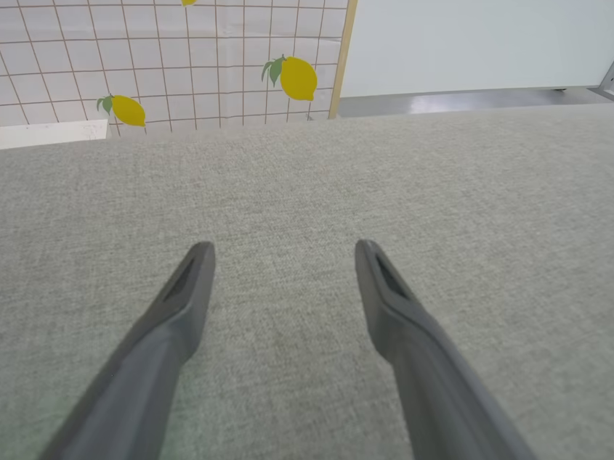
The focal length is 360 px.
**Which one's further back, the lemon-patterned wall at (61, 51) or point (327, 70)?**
Point (327, 70).

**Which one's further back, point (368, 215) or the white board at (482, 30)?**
The white board at (482, 30).

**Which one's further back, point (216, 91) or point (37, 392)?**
Point (216, 91).

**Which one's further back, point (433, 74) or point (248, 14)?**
Point (433, 74).

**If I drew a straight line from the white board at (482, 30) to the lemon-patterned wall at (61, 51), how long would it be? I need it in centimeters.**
Around 106.2 centimeters.

